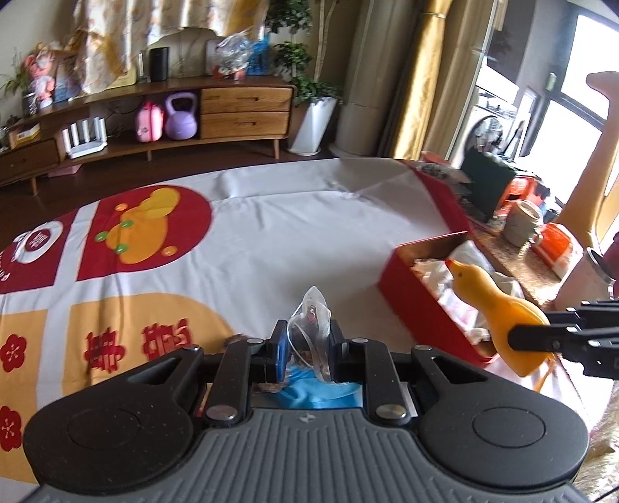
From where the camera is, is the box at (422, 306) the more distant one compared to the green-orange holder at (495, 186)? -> no
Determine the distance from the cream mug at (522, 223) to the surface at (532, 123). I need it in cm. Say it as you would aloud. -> two hundred sixty-three centimetres
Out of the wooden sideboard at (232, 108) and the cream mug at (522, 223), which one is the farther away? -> the wooden sideboard
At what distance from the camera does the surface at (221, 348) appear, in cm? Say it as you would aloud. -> twenty-eight centimetres
